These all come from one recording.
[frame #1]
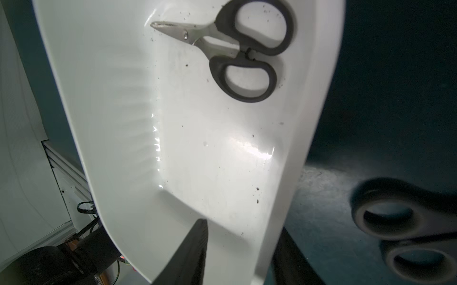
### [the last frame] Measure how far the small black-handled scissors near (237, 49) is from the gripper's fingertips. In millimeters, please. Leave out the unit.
111

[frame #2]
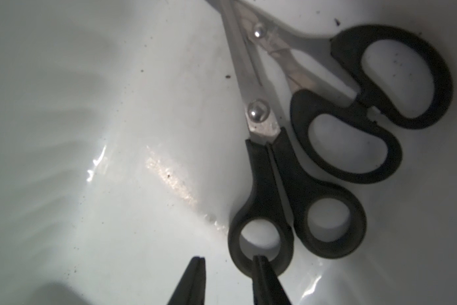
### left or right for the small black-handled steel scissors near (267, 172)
right

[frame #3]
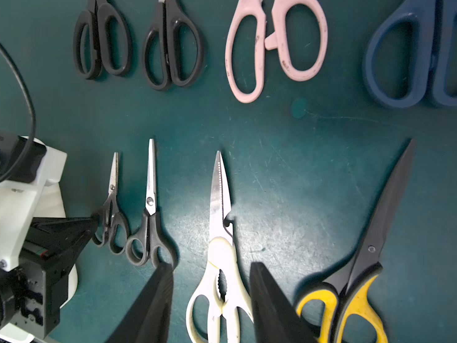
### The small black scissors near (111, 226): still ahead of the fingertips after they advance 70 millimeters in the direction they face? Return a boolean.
true

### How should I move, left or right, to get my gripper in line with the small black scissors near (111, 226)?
left

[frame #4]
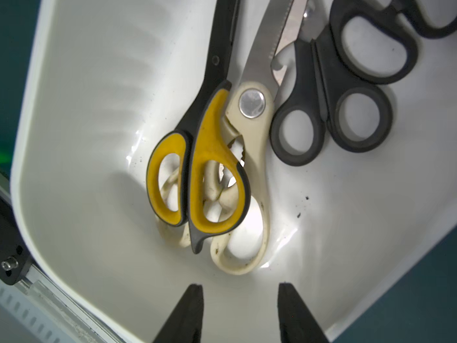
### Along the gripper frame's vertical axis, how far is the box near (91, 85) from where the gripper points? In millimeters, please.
77 up

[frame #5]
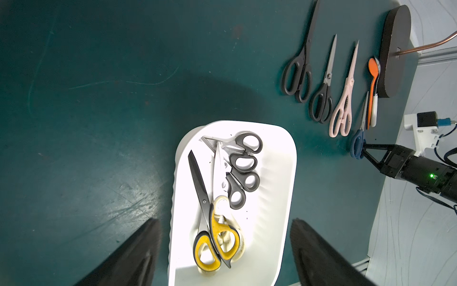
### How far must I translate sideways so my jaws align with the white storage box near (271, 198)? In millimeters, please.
70 to the right

